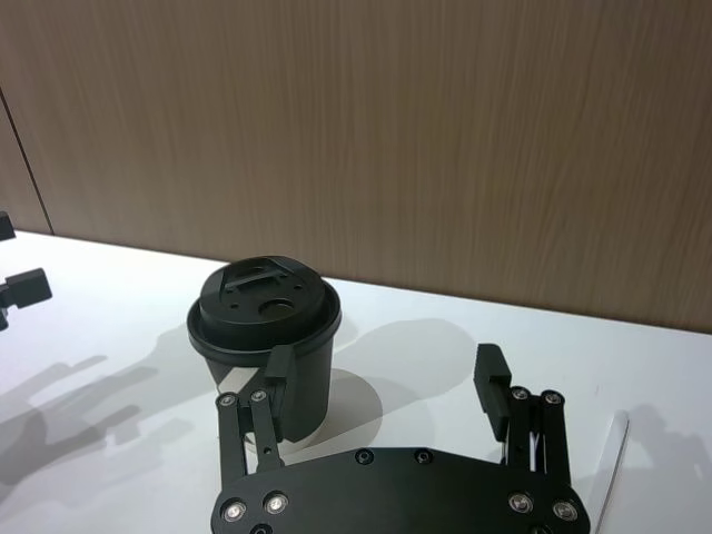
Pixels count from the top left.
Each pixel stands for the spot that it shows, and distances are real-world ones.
Between point x=462, y=91 and point x=604, y=42, what's the distance?
4.1 inches

Work out how far point x=462, y=91 is from the camera's viewpoint.
14.0 inches

Give the depth of point x=31, y=415 relative to the camera.
12.1 inches

Compute the depth of point x=32, y=490 in camera coordinates.
10.2 inches

In terms of distance to the camera, which is greater: point x=590, y=513 or point x=604, y=42?
point x=604, y=42

How far into the scene is point x=530, y=28, counting from the camera?
12.6 inches

